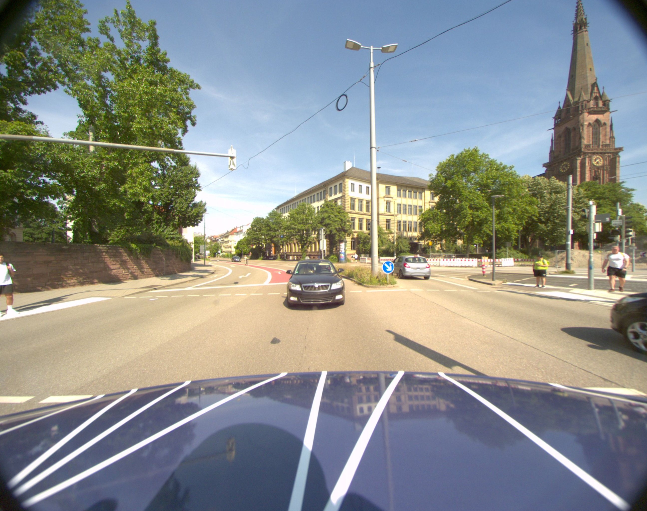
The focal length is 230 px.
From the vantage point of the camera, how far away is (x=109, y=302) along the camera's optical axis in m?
9.64

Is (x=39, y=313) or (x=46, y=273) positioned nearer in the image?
(x=39, y=313)

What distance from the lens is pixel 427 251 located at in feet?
192

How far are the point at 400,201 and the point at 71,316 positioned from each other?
6004 centimetres

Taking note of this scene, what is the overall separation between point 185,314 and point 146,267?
13.6m

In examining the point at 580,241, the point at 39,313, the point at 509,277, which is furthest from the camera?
the point at 580,241

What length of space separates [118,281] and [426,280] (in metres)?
19.6

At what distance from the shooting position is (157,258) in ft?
60.4

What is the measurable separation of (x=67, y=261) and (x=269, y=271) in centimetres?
1467

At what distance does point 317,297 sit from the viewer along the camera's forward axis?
6675mm

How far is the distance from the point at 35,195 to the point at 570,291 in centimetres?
2314

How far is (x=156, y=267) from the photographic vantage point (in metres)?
18.1

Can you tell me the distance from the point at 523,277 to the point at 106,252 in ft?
90.1

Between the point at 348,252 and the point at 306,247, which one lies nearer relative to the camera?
the point at 348,252

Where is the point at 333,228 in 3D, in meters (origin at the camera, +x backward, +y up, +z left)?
(-42.47, 5.43, -1.59)

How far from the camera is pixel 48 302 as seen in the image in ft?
30.5

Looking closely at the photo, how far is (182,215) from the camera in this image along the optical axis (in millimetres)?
28577

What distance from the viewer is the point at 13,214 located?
10.2 meters

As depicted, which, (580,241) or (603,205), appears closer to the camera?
(603,205)

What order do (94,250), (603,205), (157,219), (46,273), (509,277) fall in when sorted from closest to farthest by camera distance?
(46,273)
(94,250)
(509,277)
(157,219)
(603,205)

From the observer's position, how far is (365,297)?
8.83m

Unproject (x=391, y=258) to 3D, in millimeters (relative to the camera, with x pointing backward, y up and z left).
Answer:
(-40907, -114, -11907)

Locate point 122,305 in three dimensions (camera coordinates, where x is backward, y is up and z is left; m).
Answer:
(-8.85, -1.85, 7.86)
